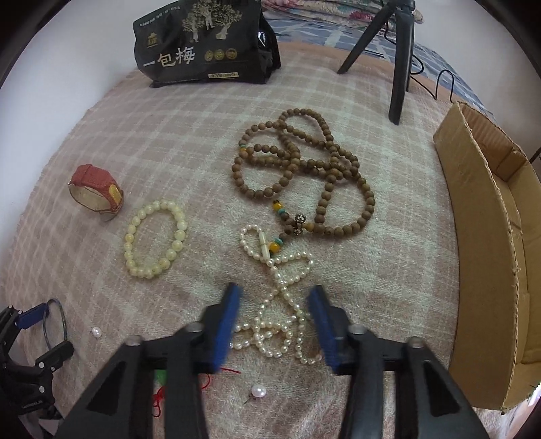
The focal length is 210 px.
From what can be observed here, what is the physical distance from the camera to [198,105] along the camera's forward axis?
20.3 cm

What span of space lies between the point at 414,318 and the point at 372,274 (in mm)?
45

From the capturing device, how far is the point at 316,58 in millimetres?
254

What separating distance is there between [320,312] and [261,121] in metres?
0.174

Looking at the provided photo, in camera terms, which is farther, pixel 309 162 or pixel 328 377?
pixel 309 162

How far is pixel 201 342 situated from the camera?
0.073 m

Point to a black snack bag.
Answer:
(203,44)

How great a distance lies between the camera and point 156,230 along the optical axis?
140 millimetres

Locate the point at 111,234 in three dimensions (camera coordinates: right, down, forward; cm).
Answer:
(-14.1, 0.0, 14.2)

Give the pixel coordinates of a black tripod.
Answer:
(399, 57)

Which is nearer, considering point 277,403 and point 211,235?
point 277,403

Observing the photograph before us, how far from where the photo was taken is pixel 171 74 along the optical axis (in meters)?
0.226

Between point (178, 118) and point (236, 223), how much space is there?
164 millimetres

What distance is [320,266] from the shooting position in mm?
123

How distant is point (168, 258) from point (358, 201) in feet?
0.456

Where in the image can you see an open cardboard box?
(490, 236)

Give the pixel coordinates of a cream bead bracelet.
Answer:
(154,238)

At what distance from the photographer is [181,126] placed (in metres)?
0.188

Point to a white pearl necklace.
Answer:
(281, 304)

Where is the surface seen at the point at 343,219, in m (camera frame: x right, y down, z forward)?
(0.048, -0.010, 0.135)

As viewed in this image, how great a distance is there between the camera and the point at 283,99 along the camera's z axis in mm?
196

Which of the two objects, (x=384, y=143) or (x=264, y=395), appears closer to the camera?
(x=264, y=395)

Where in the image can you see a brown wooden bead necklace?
(295, 168)
